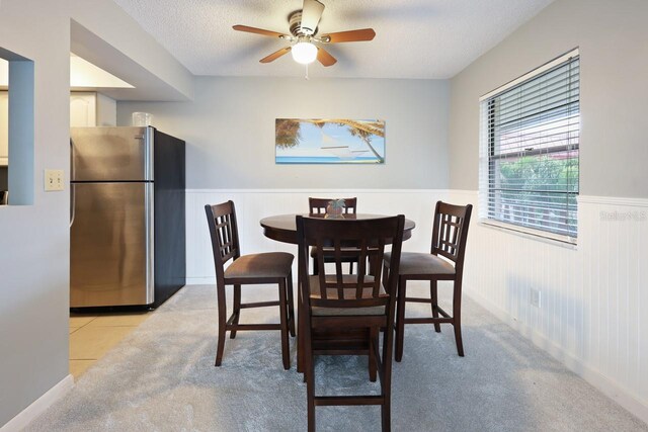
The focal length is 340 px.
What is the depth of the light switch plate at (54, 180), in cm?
169.9
